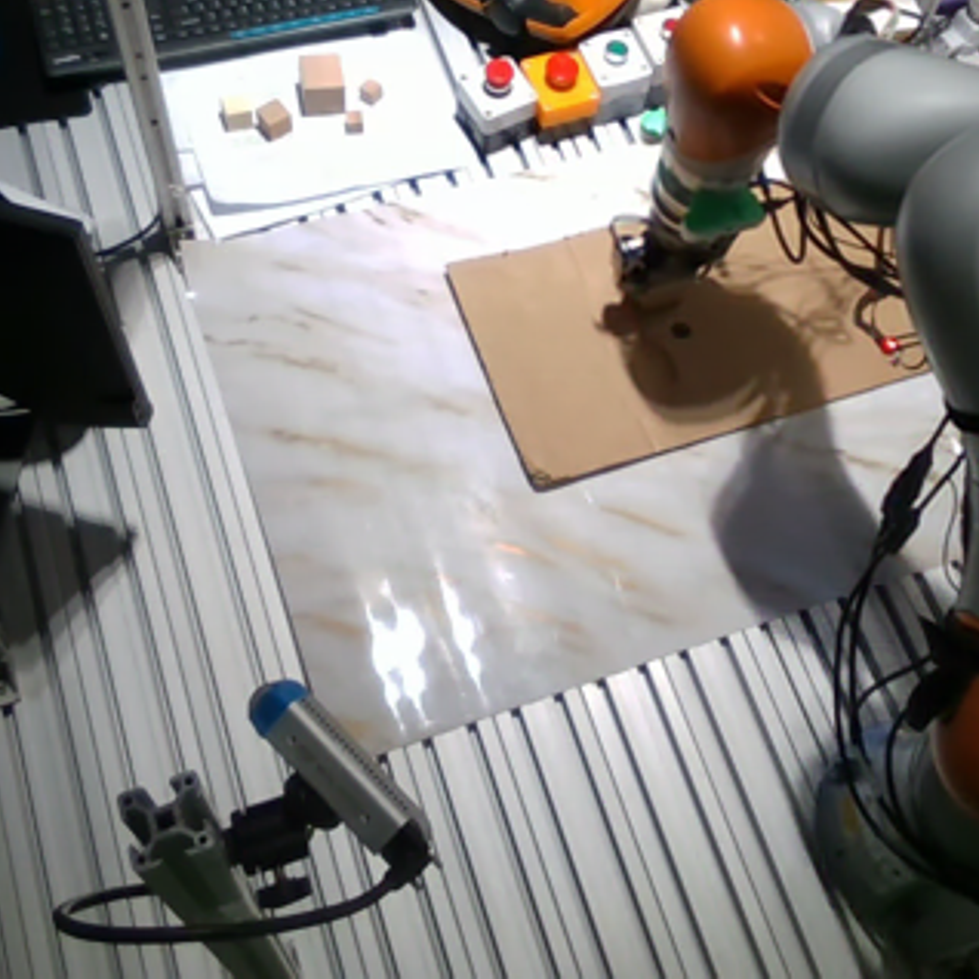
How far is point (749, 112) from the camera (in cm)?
117.7
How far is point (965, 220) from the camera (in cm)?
84.6
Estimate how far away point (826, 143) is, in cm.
102.2
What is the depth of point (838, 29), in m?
1.202
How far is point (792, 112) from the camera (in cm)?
105.9
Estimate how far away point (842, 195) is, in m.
1.033
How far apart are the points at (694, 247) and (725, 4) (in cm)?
31.2
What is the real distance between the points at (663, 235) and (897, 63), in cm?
44.0
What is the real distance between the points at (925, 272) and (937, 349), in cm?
5.9
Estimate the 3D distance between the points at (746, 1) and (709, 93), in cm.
8.2
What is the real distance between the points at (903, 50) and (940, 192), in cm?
21.1
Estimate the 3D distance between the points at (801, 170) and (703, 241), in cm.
35.5
